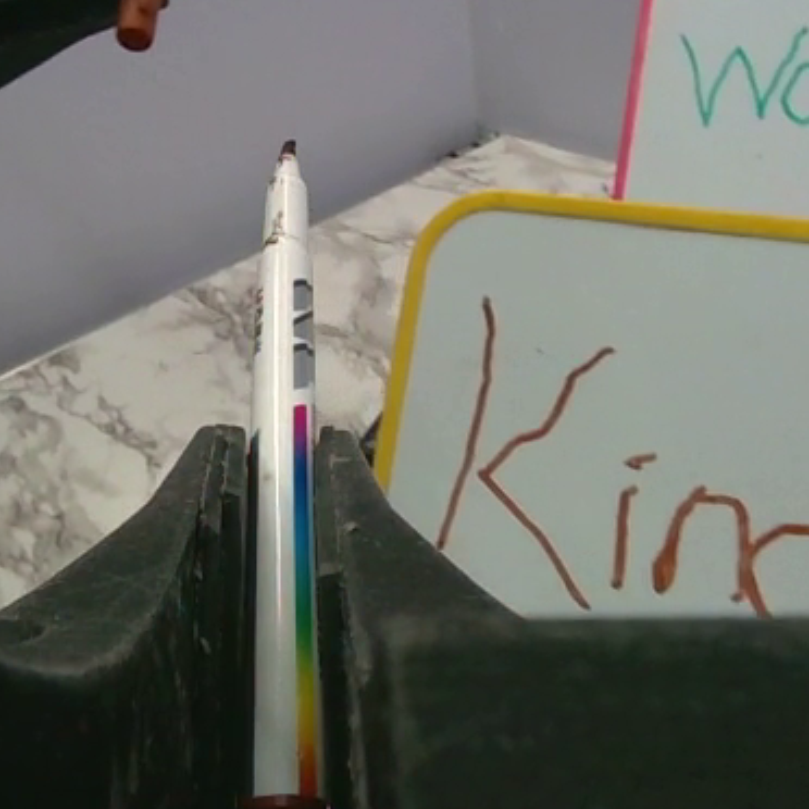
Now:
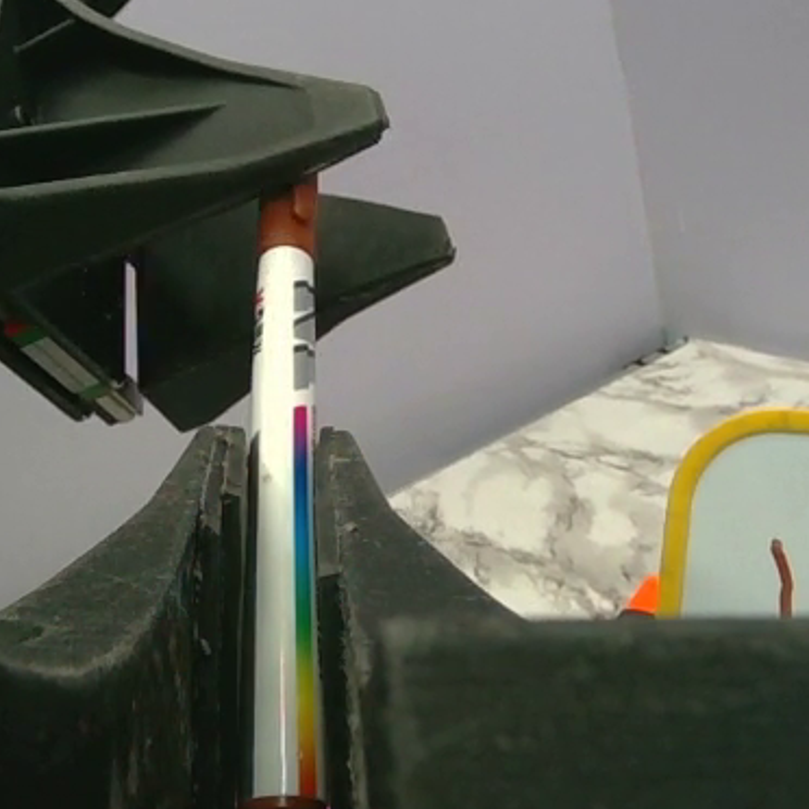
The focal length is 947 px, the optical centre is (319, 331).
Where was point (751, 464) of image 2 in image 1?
[475, 236]
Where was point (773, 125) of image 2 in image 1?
out of view
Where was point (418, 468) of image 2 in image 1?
[240, 251]
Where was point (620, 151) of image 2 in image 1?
out of view
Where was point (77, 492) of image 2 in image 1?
out of view
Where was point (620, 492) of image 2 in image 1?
hidden
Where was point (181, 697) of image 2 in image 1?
on the gripper
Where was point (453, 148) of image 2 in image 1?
out of view
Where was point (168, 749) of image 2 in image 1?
on the gripper
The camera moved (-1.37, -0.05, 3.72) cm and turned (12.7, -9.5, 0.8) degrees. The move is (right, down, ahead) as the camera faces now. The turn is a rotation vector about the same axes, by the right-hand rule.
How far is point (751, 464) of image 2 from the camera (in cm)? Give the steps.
Match in image 1: (475, 236)
Lens distortion: small
Corrected for the turn = (475, 236) rotated by (-12.7, 9.5, -0.8) degrees = (644, 444)
Shift in x = 644 − 751 = -107 px
Pixels from centre = 644 − 319 = 325 px
Depth = (focal length × move right − pixels from centre × move ahead) / shift = (947 × (-1.37) − 325 × 3.72) / (-107) = (-1297.39 − 1209) / (-107) = -2506.39 / (-107) = 23.4 cm
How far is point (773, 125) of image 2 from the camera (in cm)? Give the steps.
Match in image 1: out of view, so can't triangulate
Depth ≈ 72.4 cm
